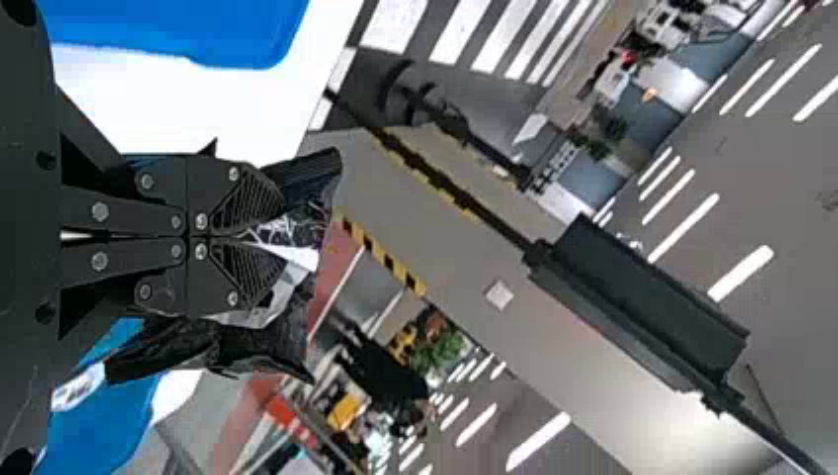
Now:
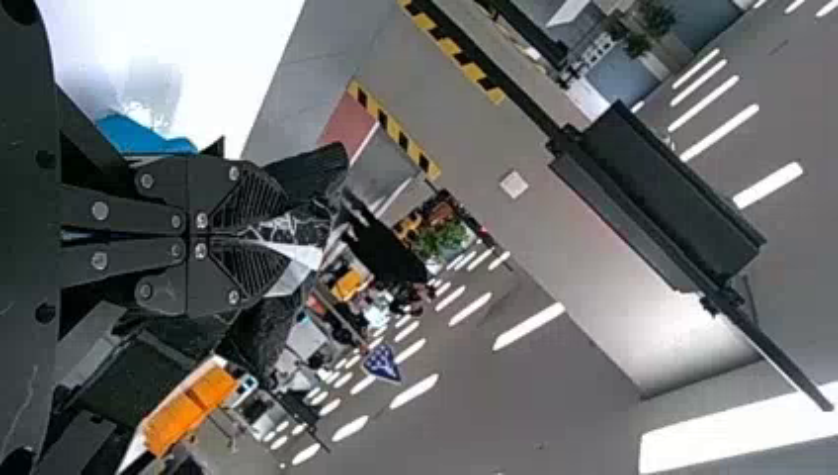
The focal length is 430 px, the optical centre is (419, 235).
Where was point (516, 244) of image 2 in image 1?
[508, 352]
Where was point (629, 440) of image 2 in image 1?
out of view
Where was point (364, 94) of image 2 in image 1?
[349, 222]
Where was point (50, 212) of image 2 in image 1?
on the gripper
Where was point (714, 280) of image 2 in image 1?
[709, 376]
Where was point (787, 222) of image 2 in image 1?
[772, 305]
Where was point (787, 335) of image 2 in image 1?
[806, 427]
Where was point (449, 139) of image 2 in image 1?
[432, 257]
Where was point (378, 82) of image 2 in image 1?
[361, 210]
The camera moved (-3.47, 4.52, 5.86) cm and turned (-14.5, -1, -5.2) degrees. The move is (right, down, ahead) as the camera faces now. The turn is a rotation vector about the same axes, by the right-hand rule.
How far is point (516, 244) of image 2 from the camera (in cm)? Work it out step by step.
Same point in image 1: (508, 352)
Lens distortion: small
Without the rotation = (508, 352) rotated by (14.5, 1, 5.2) degrees = (507, 248)
Disparity in x = 507 - 516 = -9 px, too small to triangulate
Depth: about 265.3 cm
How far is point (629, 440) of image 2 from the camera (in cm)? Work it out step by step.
Same point in image 1: out of view, so can't triangulate
Depth: about 241.5 cm
